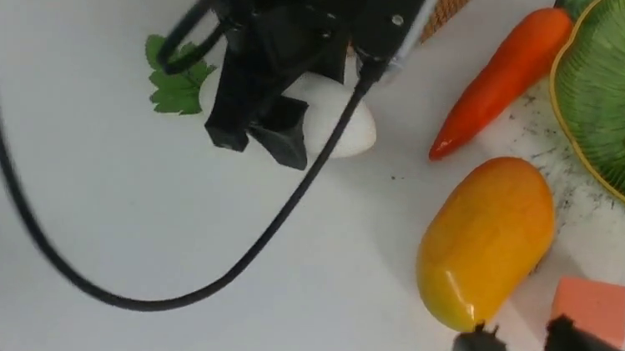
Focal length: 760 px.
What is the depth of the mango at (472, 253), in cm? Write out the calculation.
Real size: about 11.1 cm
Endpoints: (426, 308), (541, 174)
Size in the image = sqrt((541 - 426)^2 + (308 - 174)^2) = 177 px
Depth = focal length * real size / size in the image = 760 * 11.1 / 177 = 47.7 cm
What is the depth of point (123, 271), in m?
0.558
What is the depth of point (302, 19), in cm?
40.3
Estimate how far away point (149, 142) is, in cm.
62.4
